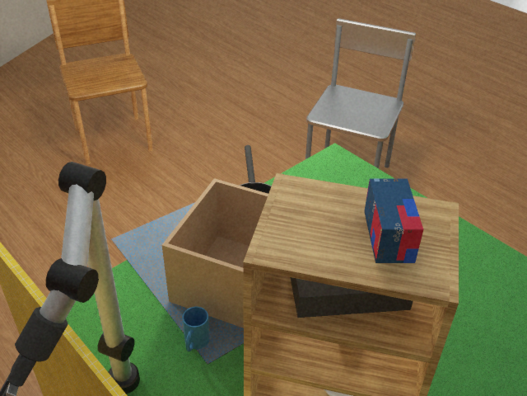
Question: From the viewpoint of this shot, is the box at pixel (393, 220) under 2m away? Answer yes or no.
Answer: yes

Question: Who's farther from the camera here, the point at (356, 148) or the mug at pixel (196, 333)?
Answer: point at (356, 148)

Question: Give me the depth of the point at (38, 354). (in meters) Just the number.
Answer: 1.00

